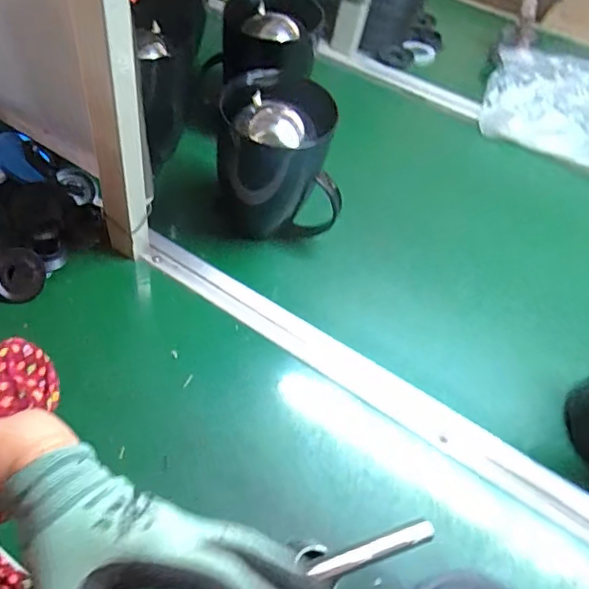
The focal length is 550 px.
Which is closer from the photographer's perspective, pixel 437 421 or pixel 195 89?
pixel 437 421

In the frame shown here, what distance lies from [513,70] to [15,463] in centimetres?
91.1

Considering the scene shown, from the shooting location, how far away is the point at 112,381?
1.940 feet

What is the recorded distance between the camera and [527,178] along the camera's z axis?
891 mm

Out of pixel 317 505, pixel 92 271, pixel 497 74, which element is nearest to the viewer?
pixel 317 505

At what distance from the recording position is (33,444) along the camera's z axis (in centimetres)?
31.2

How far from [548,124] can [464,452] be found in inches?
21.88

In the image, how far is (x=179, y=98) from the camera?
71.0 cm

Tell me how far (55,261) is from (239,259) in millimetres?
232

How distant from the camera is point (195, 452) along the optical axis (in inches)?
21.74

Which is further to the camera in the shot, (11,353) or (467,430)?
(467,430)

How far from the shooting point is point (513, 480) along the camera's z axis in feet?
1.983

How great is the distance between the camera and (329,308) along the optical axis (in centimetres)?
69.6

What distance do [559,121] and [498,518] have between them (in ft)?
2.035

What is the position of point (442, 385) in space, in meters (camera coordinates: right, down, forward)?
(0.164, 0.103, 0.670)

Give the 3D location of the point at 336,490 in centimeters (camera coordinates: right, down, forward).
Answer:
(3.6, 18.9, 55.6)

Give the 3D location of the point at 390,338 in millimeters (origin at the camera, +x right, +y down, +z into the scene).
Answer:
(110, 52, 689)

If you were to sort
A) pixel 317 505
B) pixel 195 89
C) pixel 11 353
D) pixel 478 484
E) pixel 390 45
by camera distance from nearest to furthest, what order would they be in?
pixel 11 353 → pixel 317 505 → pixel 478 484 → pixel 195 89 → pixel 390 45

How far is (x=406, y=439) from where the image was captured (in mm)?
605

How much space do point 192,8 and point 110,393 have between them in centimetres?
58.3

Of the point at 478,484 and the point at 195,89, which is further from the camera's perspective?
the point at 195,89

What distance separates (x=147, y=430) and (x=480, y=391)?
14.91 inches

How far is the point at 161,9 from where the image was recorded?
2.543 feet
